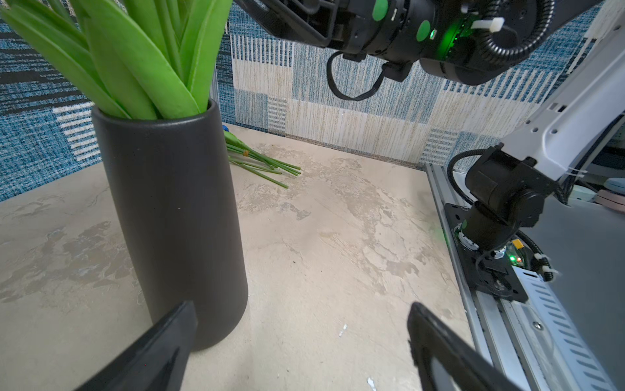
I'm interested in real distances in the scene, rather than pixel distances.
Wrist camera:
> Tell me how far it is between the spot at pixel <231, 236> and the spot at pixel <304, 255>. Roughly is fine.
173 mm
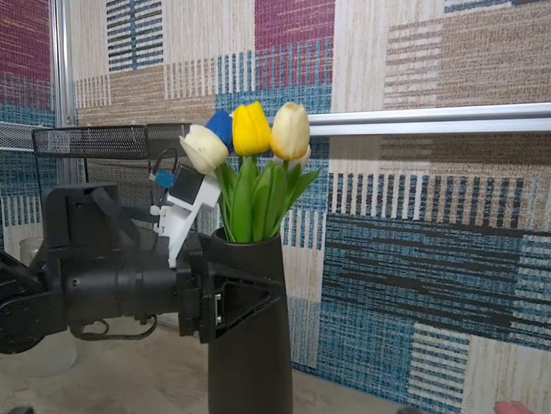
> Tell me how far it is between the spot at pixel <319, 298> and the spot at pixel <136, 363>. Roughly is fine.
328 mm
